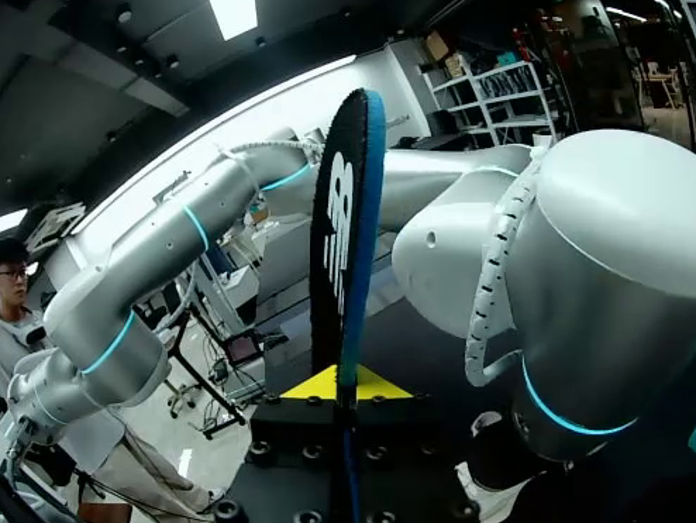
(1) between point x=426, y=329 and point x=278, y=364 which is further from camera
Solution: point x=278, y=364
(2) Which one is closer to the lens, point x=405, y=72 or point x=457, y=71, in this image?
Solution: point x=457, y=71
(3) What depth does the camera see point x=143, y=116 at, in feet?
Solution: ~11.8 ft
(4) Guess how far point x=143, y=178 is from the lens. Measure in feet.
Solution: ~12.9 ft
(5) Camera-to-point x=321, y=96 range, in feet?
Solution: ~13.9 ft
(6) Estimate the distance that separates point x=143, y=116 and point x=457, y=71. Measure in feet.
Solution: ~16.7 ft
